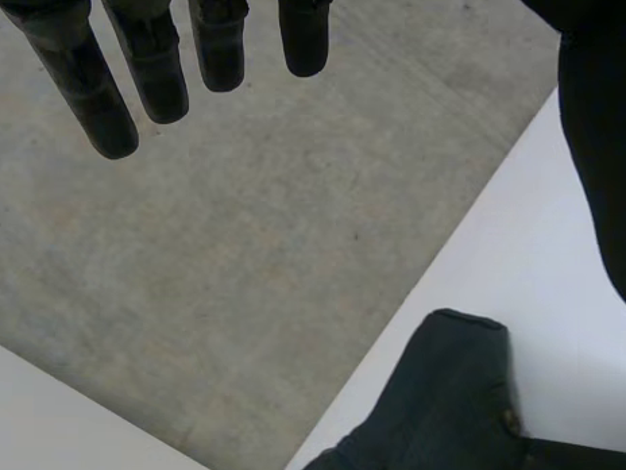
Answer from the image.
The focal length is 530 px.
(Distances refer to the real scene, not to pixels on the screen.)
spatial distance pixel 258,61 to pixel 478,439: 50.7 cm
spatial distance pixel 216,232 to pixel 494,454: 45.4 cm
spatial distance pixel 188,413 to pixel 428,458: 45.2 cm
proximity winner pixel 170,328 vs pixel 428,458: pixel 428,458
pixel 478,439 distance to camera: 29.7 cm
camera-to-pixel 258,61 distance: 65.0 cm
